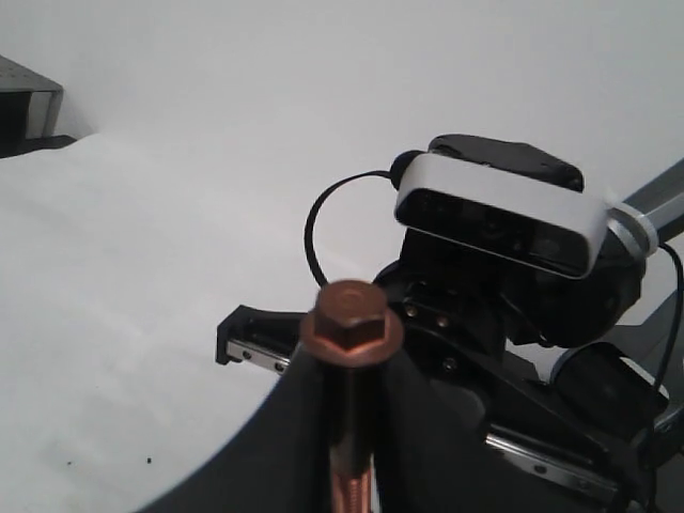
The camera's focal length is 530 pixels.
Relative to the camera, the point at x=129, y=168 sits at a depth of 775 mm.
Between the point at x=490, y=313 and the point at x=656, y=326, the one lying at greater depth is the point at x=656, y=326.
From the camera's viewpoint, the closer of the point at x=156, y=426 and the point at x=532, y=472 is the point at x=532, y=472.
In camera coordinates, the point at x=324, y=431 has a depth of 94 mm.
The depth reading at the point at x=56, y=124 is 824 mm.
